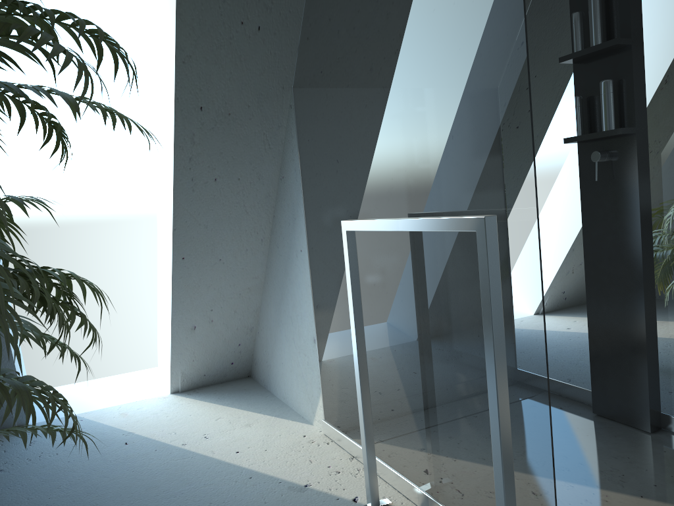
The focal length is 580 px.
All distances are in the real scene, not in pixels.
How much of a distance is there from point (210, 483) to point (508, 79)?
160cm

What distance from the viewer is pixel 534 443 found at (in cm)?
125

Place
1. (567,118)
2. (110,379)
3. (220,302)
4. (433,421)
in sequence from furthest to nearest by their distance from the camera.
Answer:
(110,379), (220,302), (567,118), (433,421)

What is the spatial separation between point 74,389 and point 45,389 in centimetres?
226

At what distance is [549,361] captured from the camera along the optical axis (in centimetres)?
256

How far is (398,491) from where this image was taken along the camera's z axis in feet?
5.99

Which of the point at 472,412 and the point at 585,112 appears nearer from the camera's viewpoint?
the point at 472,412

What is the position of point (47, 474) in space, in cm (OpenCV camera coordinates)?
(-109, 83, 220)

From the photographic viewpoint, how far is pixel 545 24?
236 cm

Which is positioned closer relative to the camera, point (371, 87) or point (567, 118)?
point (371, 87)

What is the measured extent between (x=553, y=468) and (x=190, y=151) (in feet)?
5.41

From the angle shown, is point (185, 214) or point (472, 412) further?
point (185, 214)

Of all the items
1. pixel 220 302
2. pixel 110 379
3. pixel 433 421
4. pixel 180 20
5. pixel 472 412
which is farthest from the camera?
pixel 110 379

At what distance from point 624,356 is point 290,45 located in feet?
5.46

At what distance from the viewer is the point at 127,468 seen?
2184 millimetres

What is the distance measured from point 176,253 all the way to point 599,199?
1.71m

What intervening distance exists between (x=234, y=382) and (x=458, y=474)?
1868mm

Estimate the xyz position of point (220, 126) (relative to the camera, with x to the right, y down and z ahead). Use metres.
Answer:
(-0.44, -0.48, 2.21)

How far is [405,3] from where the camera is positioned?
4.87 feet

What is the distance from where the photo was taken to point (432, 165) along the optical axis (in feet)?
4.81

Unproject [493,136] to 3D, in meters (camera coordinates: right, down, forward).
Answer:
(0.34, -0.25, 1.25)

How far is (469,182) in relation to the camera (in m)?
1.34

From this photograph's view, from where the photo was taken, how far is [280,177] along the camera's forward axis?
2454 millimetres
